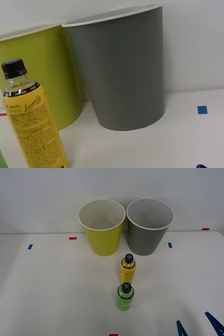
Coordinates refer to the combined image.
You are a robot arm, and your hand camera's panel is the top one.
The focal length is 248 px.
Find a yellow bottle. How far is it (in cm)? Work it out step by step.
Location: (33, 134)
Edge pixels: (13, 130), (52, 116)
Size in the image = √((52 − 13)² + (130 − 116)²) = 41 px
True size ≈ 6.1 cm
Distance from the camera = focal length × true size / size in the image = 248 × 6.1 / 41 = 36.9 cm
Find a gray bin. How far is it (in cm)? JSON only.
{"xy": [121, 72], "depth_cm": 45.5}
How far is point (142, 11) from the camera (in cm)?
40.9
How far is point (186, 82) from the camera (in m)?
0.623
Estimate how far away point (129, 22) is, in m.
0.410
